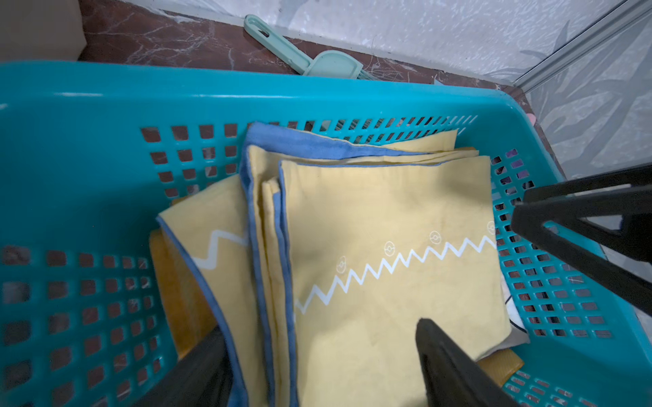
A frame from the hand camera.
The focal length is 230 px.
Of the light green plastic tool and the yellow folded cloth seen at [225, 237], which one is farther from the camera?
light green plastic tool
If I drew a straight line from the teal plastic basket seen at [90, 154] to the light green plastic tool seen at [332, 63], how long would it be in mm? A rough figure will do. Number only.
258
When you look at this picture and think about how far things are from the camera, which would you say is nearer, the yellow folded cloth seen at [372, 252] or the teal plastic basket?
teal plastic basket
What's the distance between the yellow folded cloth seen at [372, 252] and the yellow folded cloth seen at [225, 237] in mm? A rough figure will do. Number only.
105
